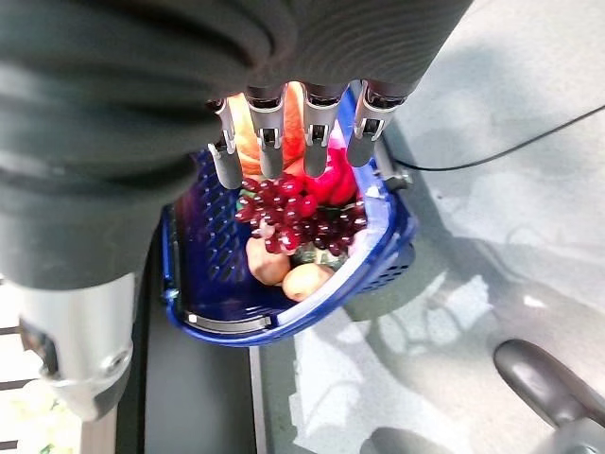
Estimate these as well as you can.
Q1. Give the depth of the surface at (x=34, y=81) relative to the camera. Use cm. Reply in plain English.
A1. In this image, the depth of the surface at (x=34, y=81) is roughly 3.7 cm.

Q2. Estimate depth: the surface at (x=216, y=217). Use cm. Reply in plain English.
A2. Looking through the camera, the surface at (x=216, y=217) is about 47.9 cm away.

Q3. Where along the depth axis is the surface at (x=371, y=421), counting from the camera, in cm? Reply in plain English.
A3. The surface at (x=371, y=421) appears at a camera distance of 56.8 cm.

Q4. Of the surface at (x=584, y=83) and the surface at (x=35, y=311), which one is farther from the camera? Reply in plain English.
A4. As for the surface at (x=35, y=311) and the surface at (x=584, y=83), the farther away is the surface at (x=584, y=83).

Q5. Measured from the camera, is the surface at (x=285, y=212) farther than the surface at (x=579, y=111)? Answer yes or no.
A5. no

